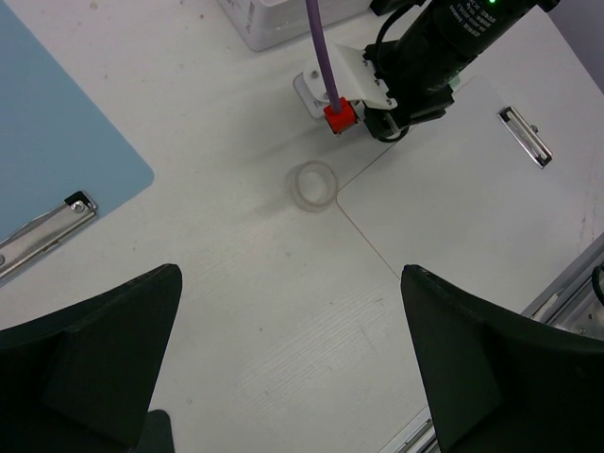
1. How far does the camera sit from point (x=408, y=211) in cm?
42.8
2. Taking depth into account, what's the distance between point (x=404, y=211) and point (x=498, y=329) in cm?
35.7
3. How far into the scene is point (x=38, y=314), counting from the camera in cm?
30.1
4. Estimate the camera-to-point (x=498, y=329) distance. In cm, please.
7.9
